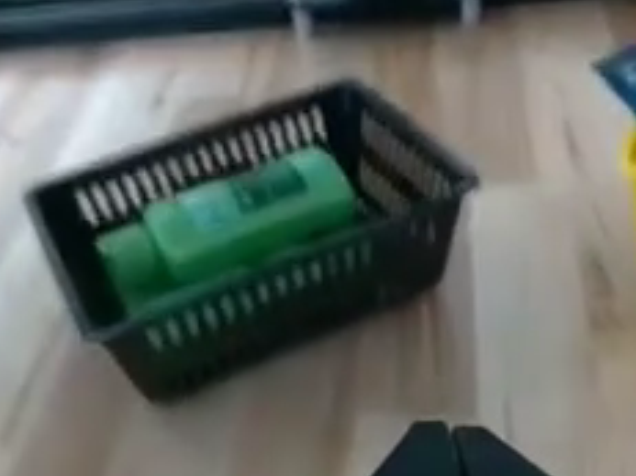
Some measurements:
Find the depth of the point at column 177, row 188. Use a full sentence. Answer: The estimated depth of the point at column 177, row 188 from the camera is 15.7 inches.
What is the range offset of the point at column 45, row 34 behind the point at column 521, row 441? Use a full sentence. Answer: Seen from the camera, the point at column 45, row 34 lies further off than the point at column 521, row 441 by about 13.4 inches.
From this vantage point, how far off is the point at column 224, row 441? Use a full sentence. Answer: Relative to the camera, the point at column 224, row 441 sits at a depth of 12.6 inches.
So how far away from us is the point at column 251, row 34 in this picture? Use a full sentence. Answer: The range from the camera to the point at column 251, row 34 is 24.0 inches.
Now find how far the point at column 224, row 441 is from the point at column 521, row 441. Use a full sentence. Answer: The point at column 224, row 441 lies at a distance from the point at column 521, row 441 of about 4.2 inches.
